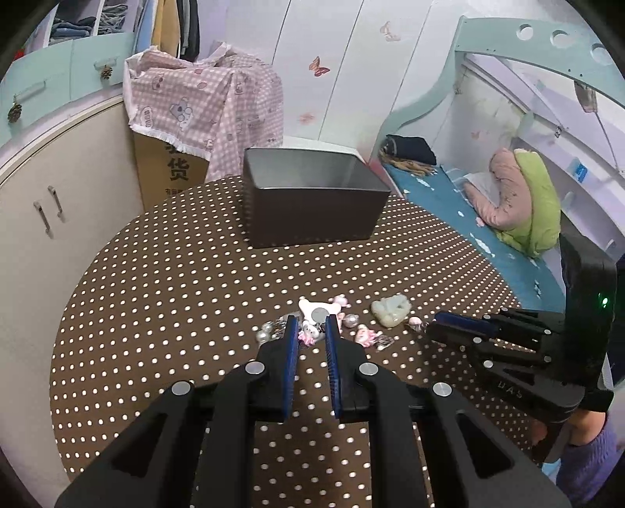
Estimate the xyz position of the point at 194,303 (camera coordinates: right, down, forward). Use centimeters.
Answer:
(-9.7, 3.3, 17.8)

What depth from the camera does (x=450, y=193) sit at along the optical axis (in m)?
1.28

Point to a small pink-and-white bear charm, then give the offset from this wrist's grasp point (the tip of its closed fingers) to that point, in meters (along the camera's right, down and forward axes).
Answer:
(311,332), offset (-0.001, 0.005, 0.001)

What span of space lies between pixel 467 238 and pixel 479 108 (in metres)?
1.12

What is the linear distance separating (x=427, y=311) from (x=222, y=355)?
19.6 cm

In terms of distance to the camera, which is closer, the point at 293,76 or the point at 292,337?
the point at 292,337

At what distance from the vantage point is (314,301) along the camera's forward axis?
0.21m

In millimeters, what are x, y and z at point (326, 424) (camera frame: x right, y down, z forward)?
(9, 109, 137)

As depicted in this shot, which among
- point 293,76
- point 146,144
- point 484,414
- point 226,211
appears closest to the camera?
point 484,414

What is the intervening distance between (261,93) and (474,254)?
108.6 centimetres

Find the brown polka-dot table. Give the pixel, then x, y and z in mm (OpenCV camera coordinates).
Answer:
(164, 297), at (-124, 29, 173)

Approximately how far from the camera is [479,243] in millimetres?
961

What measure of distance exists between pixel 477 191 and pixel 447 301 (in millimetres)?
1394

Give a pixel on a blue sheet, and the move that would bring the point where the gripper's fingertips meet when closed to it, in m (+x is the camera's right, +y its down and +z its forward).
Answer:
[461,211], offset (0.823, -0.316, 1.014)

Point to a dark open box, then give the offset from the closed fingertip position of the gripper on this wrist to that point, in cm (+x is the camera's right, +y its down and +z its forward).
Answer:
(313, 207), offset (0.0, -8.5, 8.8)

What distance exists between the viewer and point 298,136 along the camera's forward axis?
142.2 centimetres

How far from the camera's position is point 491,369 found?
0.11 metres

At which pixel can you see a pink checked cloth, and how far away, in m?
[203, 102], 0.589 m

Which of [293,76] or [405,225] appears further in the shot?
[293,76]

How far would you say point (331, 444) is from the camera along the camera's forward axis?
0.13 metres

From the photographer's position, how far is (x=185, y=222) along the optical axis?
238mm

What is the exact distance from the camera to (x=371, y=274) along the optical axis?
0.800 ft
